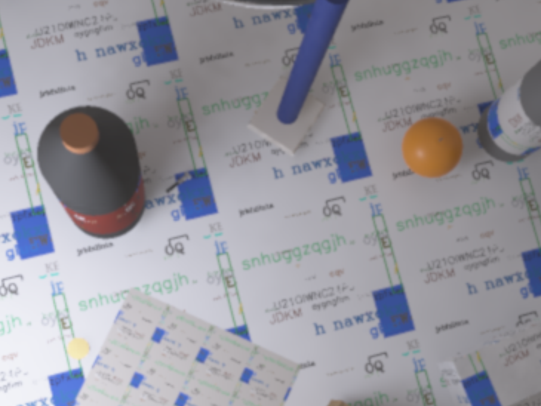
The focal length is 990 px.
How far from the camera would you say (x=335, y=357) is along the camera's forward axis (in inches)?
43.83

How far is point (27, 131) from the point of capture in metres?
1.129

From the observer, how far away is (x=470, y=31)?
1.199 metres

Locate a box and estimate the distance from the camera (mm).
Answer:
(509,368), 1062 mm

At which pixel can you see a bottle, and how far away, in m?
(94, 169), 0.856 m

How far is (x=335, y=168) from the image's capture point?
1.153 metres

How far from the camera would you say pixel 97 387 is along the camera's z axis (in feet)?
3.558

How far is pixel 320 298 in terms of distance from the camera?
1124 millimetres

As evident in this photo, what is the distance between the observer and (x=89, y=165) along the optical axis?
0.850m

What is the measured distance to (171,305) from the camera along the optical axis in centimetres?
110.7
